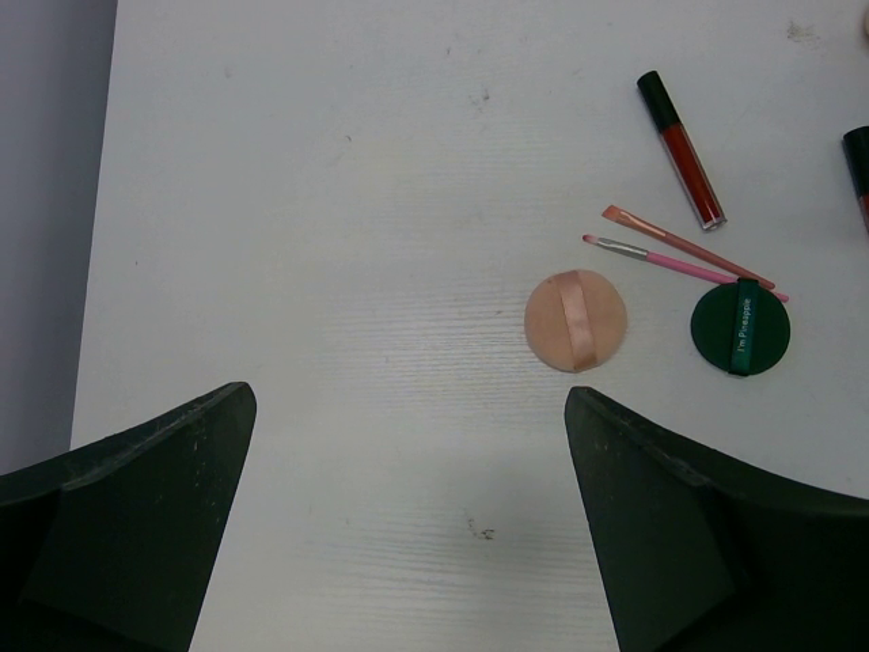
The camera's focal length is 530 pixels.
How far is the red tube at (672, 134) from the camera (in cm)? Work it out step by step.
True size ≈ 10.4 cm
Opposite edges: (645, 74), (716, 228)
Apparent size = √((716 − 645)² + (228 − 74)²) = 170 px
Depth = focal length × true size / apparent size = 530 × 10.4 / 170 = 32.4 cm
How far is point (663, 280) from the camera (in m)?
0.31
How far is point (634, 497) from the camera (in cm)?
10.1
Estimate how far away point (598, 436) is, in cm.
12.3
